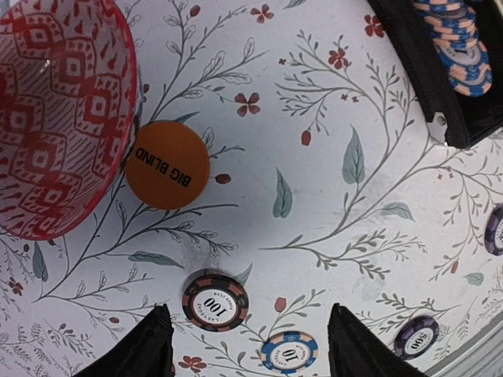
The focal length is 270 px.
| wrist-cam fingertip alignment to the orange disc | 4.4 cm to the left and 3.7 cm up |
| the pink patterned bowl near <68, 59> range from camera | 11.7 cm |
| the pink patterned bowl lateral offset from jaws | 10.3 cm to the left |
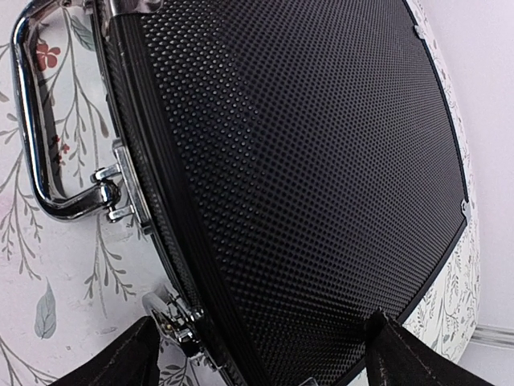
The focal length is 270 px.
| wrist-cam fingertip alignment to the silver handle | 5.8 cm to the left and 4.8 cm up |
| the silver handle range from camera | 8.8 cm |
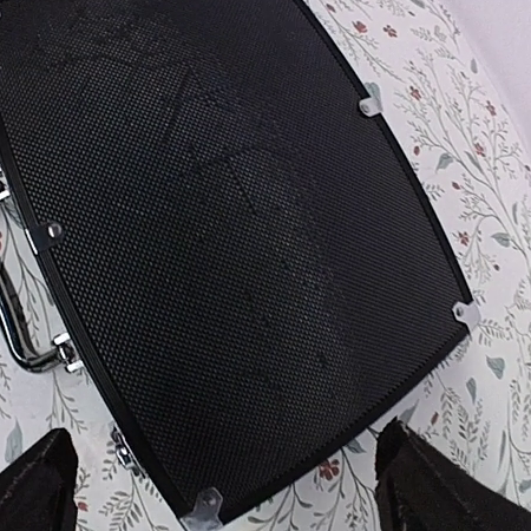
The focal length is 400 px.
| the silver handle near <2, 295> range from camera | 19.5 cm |
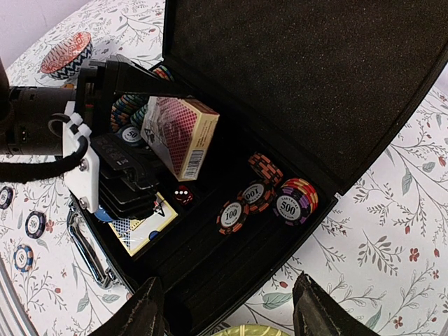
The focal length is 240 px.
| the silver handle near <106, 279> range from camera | 21.6 cm |
